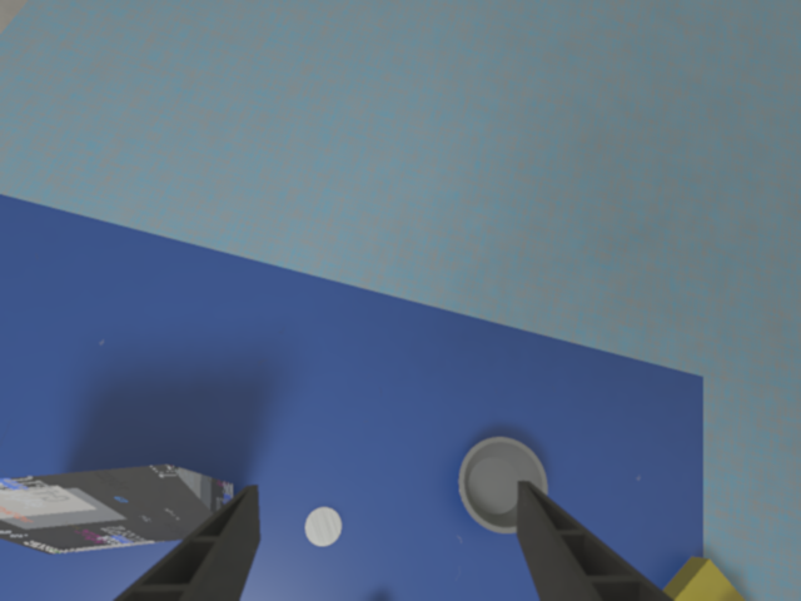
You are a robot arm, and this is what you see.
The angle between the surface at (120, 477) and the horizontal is 79°.
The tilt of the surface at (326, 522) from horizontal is 0°.
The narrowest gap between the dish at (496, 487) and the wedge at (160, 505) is 14.2 centimetres.
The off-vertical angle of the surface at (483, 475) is 90°.
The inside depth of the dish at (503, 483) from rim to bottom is 1.9 centimetres.
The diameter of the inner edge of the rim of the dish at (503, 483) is 5.2 centimetres.
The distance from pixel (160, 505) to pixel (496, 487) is 20.9 centimetres.
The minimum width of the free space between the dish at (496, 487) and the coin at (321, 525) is 7.8 centimetres.
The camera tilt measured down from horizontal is 67°.
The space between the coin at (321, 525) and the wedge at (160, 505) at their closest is 4.5 centimetres.
